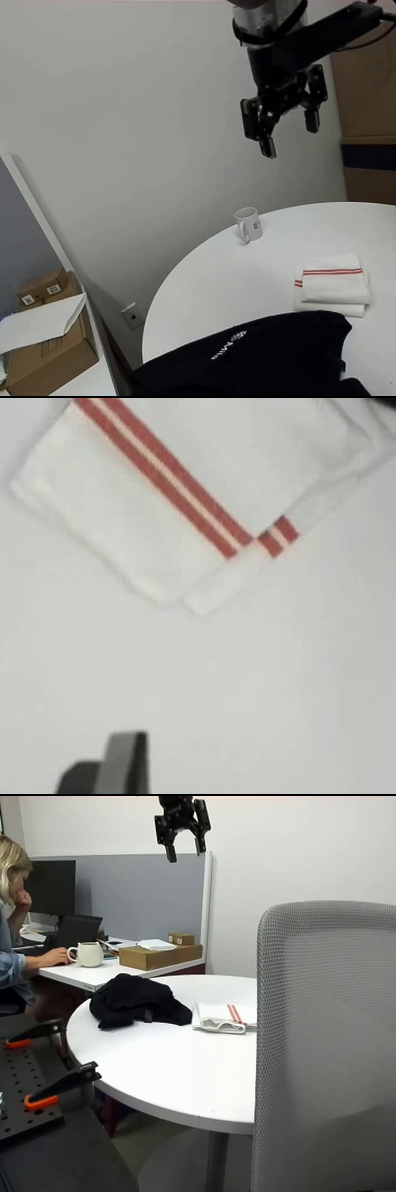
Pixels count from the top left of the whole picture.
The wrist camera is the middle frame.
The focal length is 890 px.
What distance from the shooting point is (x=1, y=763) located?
696 millimetres

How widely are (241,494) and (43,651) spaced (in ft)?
0.651

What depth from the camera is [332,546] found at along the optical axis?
569 mm

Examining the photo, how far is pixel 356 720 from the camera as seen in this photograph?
63.0cm

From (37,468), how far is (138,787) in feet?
1.422

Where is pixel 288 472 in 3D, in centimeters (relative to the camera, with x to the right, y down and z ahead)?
(5.3, -7.1, 52.6)

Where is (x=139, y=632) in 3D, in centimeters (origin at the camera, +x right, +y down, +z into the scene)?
(-4.0, 2.6, 62.0)

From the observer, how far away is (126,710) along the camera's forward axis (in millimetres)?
654

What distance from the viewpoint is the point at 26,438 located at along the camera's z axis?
0.566m

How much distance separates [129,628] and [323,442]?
7.48 inches

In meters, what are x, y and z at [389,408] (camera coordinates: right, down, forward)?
(0.111, -0.108, 0.525)

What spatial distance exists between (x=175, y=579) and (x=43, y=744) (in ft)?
0.633

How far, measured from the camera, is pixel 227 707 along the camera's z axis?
2.101 ft

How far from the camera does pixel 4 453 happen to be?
0.573 m

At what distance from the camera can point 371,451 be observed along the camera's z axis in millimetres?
532

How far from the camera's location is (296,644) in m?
0.607
